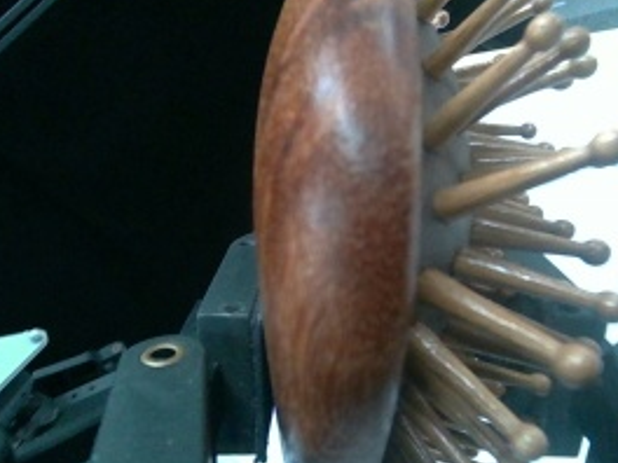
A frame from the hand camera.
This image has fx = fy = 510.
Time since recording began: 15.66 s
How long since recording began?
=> It has been 15.66 s since recording began.
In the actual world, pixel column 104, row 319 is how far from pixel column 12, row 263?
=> about 240 mm
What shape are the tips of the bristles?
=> round, like small balls
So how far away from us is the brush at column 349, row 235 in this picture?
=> about 55 mm
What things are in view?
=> a wooden hairbrush and black gripper parts
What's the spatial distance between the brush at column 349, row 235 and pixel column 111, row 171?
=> about 1196 mm
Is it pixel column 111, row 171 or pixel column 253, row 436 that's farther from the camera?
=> pixel column 111, row 171
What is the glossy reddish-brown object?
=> a wooden hairbrush
